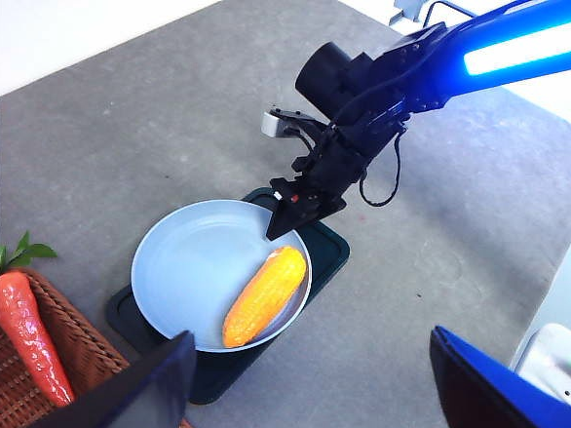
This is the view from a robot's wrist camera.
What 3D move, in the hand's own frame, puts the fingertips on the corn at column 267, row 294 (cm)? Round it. left: 5cm / down: 16cm / forward: 33cm
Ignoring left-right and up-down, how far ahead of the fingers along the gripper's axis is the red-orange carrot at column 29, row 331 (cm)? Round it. 25cm
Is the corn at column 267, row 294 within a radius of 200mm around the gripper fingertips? no
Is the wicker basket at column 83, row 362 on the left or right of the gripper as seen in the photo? left
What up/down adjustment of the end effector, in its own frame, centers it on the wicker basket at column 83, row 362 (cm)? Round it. down: 19cm
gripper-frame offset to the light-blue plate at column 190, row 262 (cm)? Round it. left: 15cm / down: 15cm / forward: 39cm
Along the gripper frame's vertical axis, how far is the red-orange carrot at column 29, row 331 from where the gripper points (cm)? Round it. down: 16cm
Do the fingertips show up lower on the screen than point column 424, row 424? no
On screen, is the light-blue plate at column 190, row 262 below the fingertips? no
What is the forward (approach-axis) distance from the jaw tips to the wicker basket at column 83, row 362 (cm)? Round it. 25cm
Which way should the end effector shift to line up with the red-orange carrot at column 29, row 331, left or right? left
